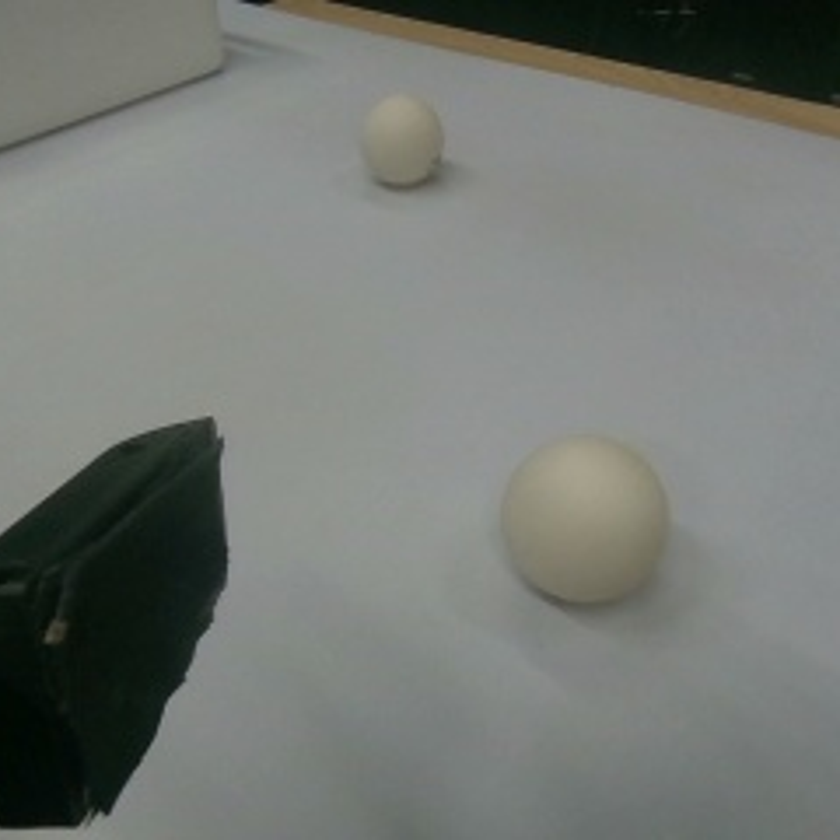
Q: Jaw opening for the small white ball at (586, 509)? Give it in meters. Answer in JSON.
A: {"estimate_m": 0.038}
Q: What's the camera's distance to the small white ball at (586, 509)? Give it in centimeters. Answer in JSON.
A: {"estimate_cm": 16.7}
